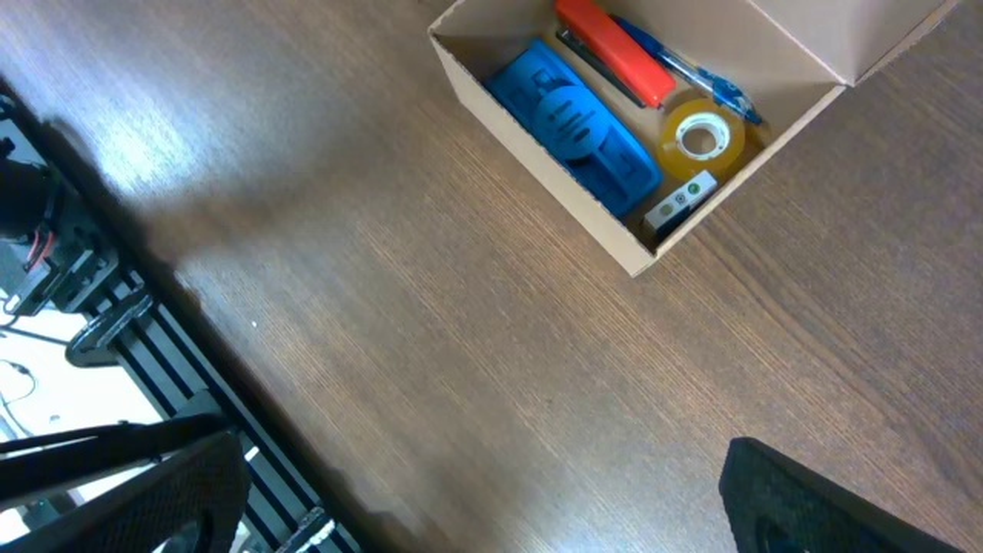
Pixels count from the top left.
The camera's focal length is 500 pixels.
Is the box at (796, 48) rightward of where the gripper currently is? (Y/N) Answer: Y.
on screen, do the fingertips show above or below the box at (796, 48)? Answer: Below.
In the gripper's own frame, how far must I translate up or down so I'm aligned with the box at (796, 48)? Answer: 0.072 meters up.
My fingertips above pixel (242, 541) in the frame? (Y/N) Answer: Y.
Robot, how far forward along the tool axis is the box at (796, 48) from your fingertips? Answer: 0.222 meters.
